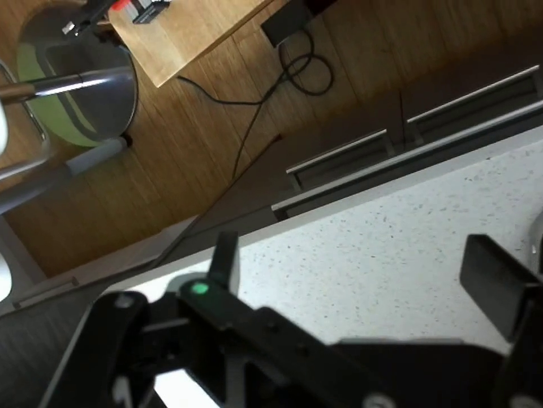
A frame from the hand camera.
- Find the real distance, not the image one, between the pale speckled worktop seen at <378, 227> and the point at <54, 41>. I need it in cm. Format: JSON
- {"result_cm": 153.9}
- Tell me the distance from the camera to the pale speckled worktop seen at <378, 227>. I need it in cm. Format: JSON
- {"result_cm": 42.5}
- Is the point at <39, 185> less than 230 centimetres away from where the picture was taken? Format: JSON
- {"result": true}
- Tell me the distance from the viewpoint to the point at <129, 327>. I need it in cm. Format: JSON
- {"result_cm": 9.7}
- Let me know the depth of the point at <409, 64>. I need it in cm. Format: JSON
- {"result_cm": 119.4}
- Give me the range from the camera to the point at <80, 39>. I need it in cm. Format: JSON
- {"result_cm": 148.5}
